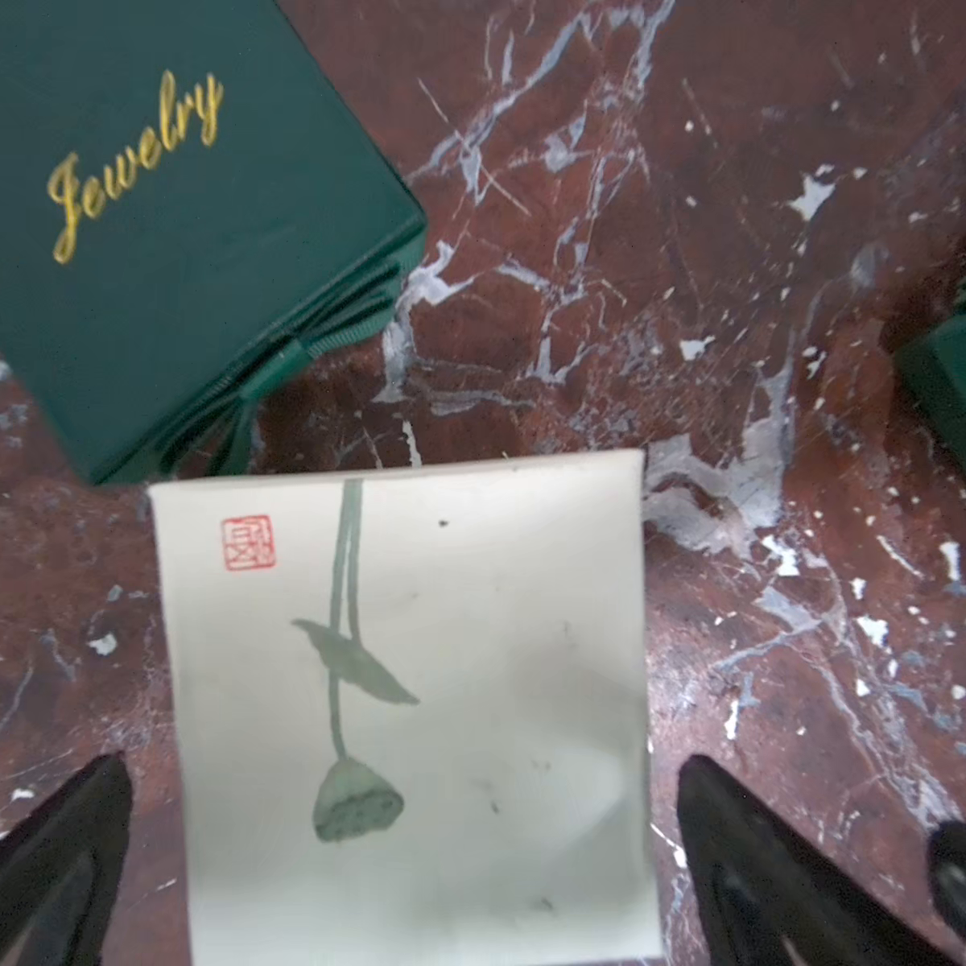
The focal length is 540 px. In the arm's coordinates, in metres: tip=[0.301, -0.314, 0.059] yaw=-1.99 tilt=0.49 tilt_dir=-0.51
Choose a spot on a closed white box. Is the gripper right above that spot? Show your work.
Closed white box: pixel (477, 670)
Where the gripper would land: (409, 781)
Offset right in the picture ~ 0.012 m
Offset up in the picture ~ 0.019 m
Picture right, in the arm's axes = (cos(yaw), sin(yaw)) = (cos(-1.99), sin(-1.99)) = (-0.407, -0.913)
Picture up, in the arm's axes = (-sin(yaw), cos(yaw)) = (0.913, -0.407)
Move = offset right * picture right + offset up * picture up = 0.012 * (-0.407, -0.913) + 0.019 * (0.913, -0.407) = (0.012, -0.019) m
New position = tip + move = (0.301, -0.314) + (0.012, -0.019) = (0.313, -0.333) m
Distance to move = sqrt(0.012**2 + (-0.019)**2) = 0.022 m
Lined up (within 0.02 m)? 0.022 >= 0.02, so no
